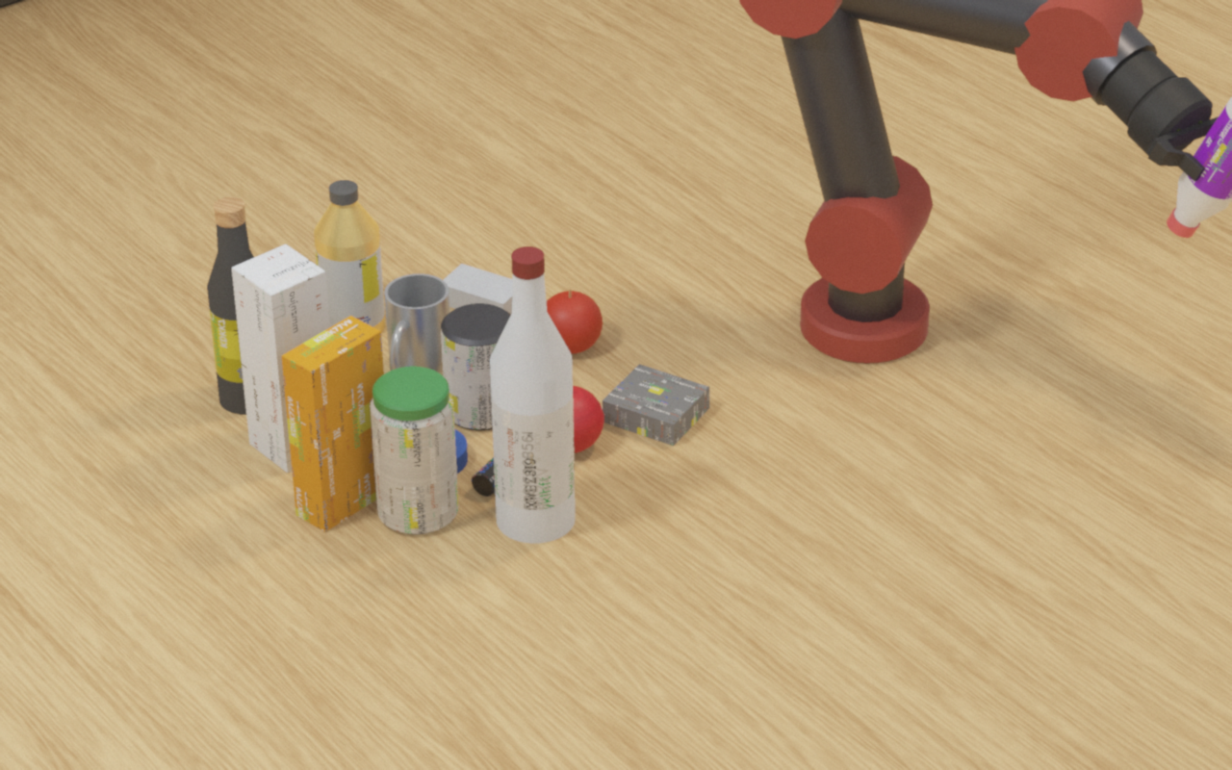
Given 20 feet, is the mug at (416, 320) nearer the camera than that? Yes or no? yes
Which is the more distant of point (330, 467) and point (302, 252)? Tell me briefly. Ranking point (330, 467) and point (302, 252) by depth, the farther comes out as point (302, 252).
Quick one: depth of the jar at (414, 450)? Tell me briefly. In camera coordinates, the jar at (414, 450) has a depth of 8.7 feet.
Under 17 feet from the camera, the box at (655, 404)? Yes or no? yes
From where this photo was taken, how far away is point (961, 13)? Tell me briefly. From the viewpoint of this photo, point (961, 13) is 9.1 feet away.
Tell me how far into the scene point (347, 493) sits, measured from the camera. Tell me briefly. The distance from the camera to point (347, 493) is 8.9 feet.
